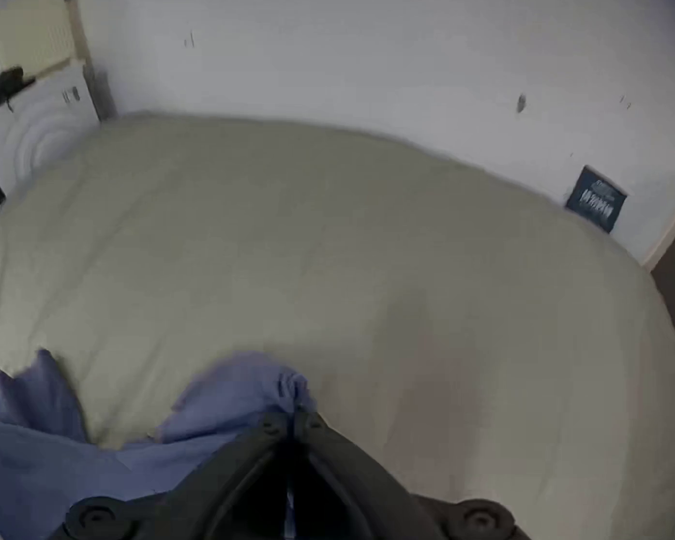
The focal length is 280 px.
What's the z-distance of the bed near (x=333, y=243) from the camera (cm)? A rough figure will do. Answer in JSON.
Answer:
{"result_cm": 36}
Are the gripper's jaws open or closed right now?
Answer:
Closed at the tips
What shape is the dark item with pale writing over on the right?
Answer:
Roughly rectangular
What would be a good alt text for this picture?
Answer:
A dark gripper reaches toward a crumpled blue-purple cloth on a beige fabric surface beside a pale wall.
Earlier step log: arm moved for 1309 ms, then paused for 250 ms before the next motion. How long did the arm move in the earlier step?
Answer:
1309 ms
